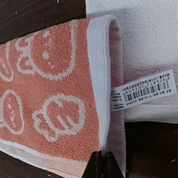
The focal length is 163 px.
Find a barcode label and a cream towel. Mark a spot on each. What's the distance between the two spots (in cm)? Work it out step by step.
Barcode label: pixel (145, 89), depth ≈ 9.2 cm
Cream towel: pixel (174, 15), depth ≈ 9.0 cm
Offset across the image ≈ 4.9 cm
Depth offset = 9.2 - 9.0 = 0.2 cm
Distance = sqrt(offset across the image^2 + depth offset^2) = sqrt(4.9^2 + 0.2^2) = 4.9 cm
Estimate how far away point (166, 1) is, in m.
0.091
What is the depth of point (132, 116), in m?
0.099
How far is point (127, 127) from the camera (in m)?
0.106
